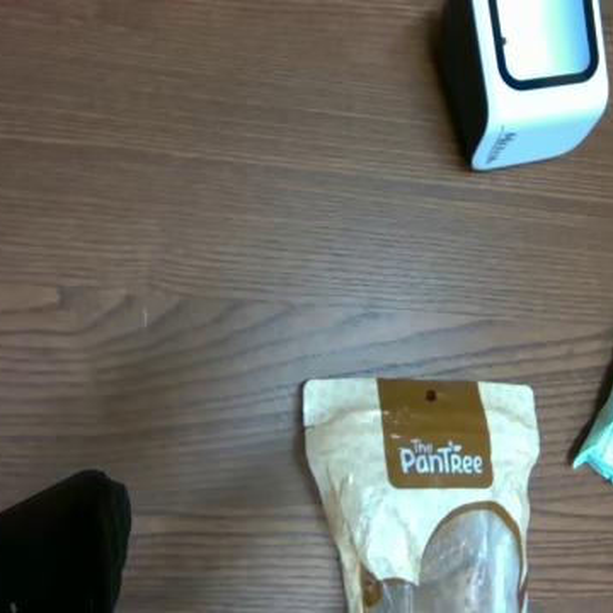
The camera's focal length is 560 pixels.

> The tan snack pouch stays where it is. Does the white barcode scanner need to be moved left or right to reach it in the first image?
left
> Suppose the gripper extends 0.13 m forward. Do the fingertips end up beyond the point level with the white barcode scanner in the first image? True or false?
False.
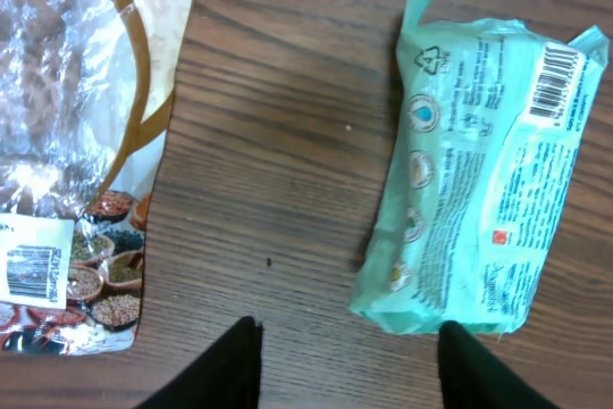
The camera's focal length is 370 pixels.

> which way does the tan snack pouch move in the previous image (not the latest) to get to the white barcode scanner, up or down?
up
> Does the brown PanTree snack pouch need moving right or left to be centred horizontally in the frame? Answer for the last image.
right
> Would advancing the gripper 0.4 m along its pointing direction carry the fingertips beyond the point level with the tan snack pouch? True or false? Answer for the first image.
True.
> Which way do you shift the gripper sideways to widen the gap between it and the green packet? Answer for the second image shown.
left
